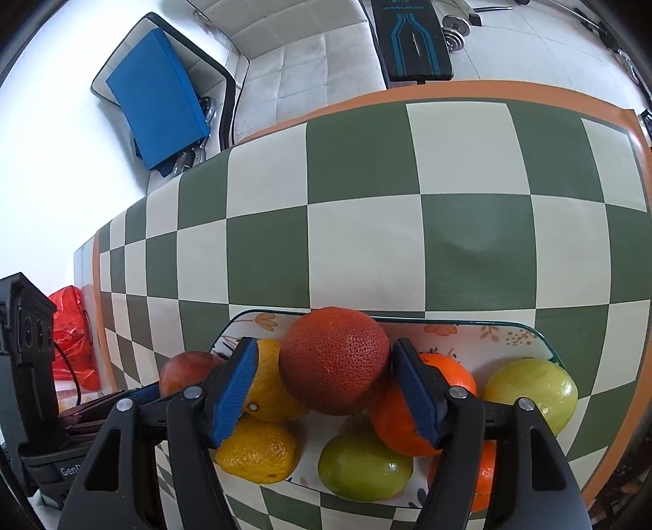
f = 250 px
point (x=404, y=348) vs point (x=208, y=181) nearer ... Point (x=404, y=348).
measured distance point (x=253, y=436) to point (x=208, y=181) ... 0.223 m.
closest to lens, point (x=280, y=299) or point (x=199, y=278) ... Point (x=280, y=299).
